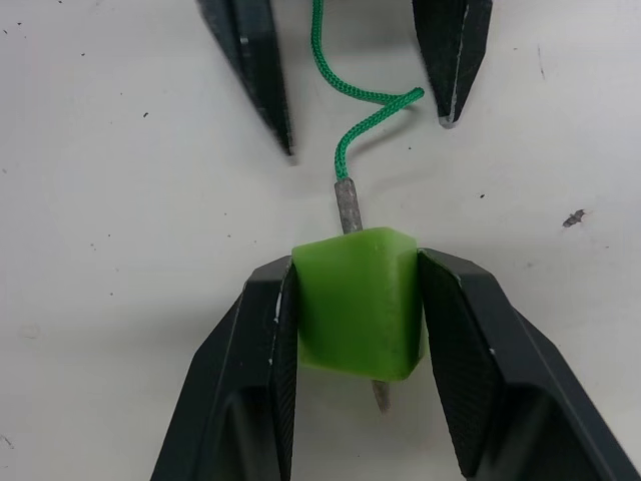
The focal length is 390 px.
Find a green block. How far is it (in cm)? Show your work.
Pixel: (359, 321)
Opposite edges: (353, 233), (363, 374)
Apparent size = √((363 − 353)² + (374 − 233)²) = 141 px
Real size ≈ 2.9 cm
Depth = focal length × real size / apparent size = 390 × 2.9 / 141 = 8.0 cm
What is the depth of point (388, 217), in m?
0.101
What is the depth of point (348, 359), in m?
0.082
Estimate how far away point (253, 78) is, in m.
0.088
